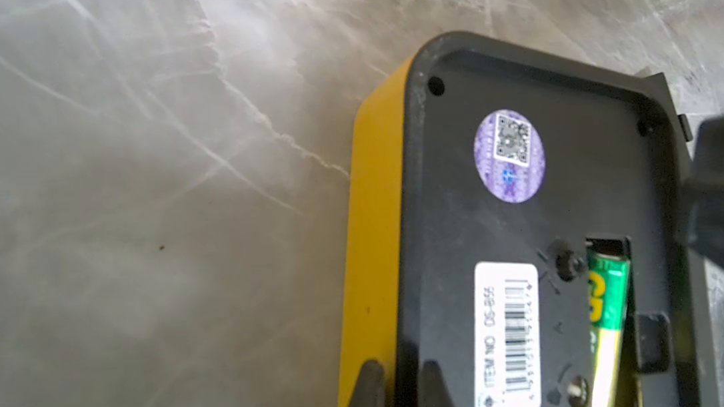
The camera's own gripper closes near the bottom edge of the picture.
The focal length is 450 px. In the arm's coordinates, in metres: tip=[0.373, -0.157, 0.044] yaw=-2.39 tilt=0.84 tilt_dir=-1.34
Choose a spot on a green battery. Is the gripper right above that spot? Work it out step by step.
Green battery: pixel (606, 323)
Where the gripper would land: (335, 357)
Gap right in the image ≈ 0.064 m
Gap up in the image ≈ 0.009 m
Image right, in the arm's axes = (cos(yaw), sin(yaw)) = (cos(-2.39), sin(-2.39)) = (-0.731, -0.683)
Image up, in the arm's axes = (-sin(yaw), cos(yaw)) = (0.683, -0.731)
Move = gap right · image right + gap up · image up = 0.064 · (-0.731, -0.683) + 0.009 · (0.683, -0.731) = (-0.041, -0.050) m
New position = tip + move = (0.373, -0.157) + (-0.041, -0.050) = (0.332, -0.207) m
Distance to move = √((-0.041)² + (-0.050)²) = 0.065 m
Lined up (within 0.02 m)? 0.065 ≥ 0.02, so no
